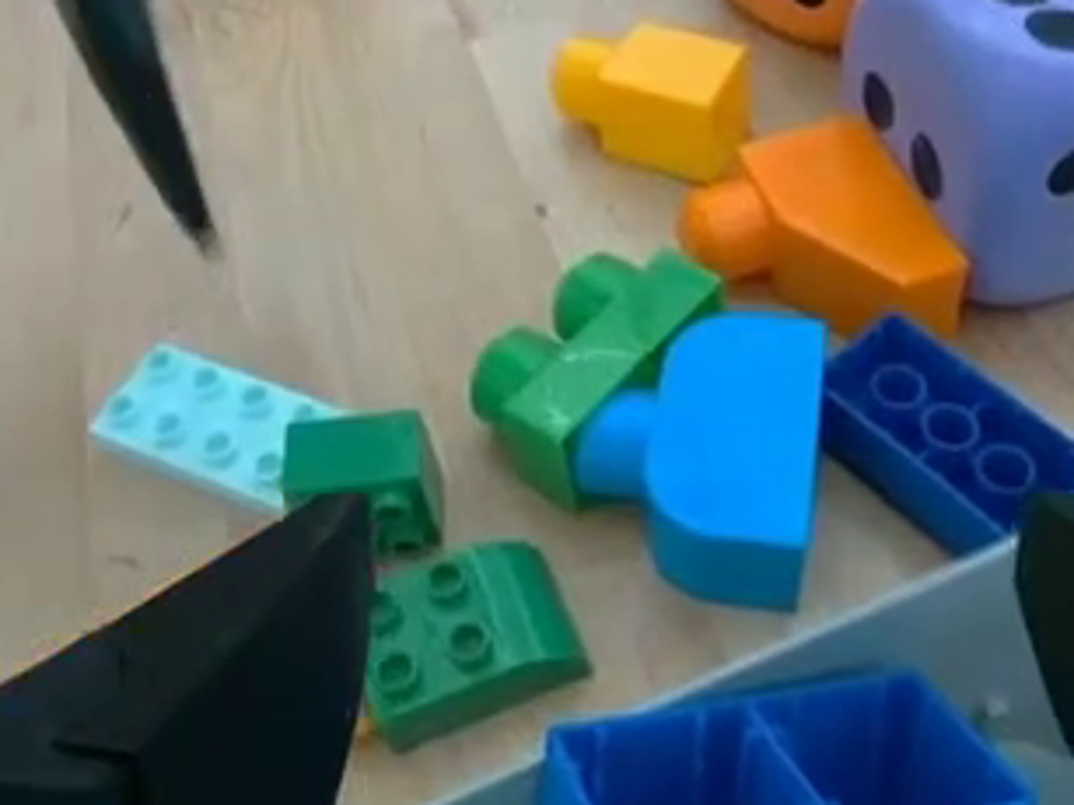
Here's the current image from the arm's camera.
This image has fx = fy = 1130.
In a top-to-bottom list of what's in the photo, would the lavender die @ [1054, 78] be placed after the blue block @ [778, 782]? no
Is the claim 'the lavender die @ [1054, 78] is not on the left side of the photo' correct? yes
If a wiper moved rightward across the whole photo, which would it pass later, the blue block @ [778, 782] or the lavender die @ [1054, 78]? the lavender die
Suppose a lens blur is added that grows stronger with distance from the camera. Which of the lavender die @ [1054, 78] or the blue block @ [778, 782] would be more blurred? the lavender die
